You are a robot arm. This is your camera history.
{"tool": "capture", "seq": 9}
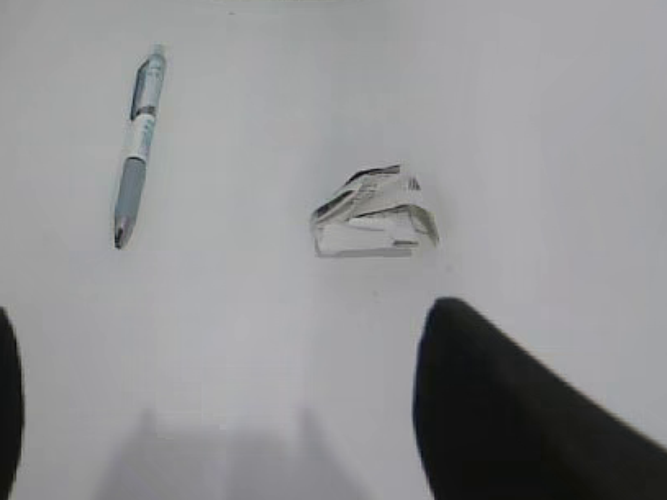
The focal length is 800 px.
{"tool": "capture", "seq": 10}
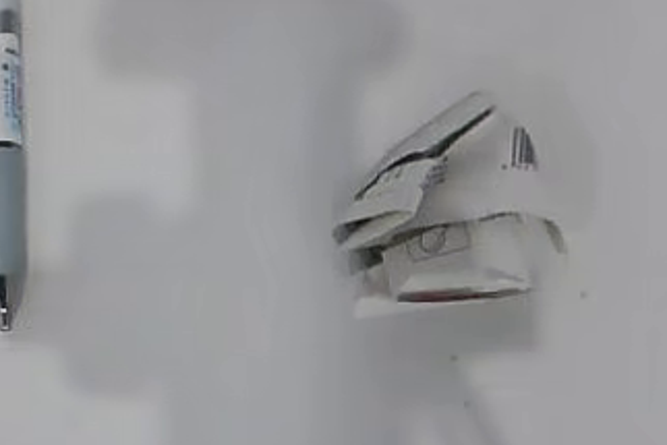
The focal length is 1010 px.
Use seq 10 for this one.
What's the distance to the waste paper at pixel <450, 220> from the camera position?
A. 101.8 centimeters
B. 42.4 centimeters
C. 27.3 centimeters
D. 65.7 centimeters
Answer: C.
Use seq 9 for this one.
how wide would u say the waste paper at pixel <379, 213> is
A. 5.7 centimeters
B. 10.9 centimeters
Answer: A.
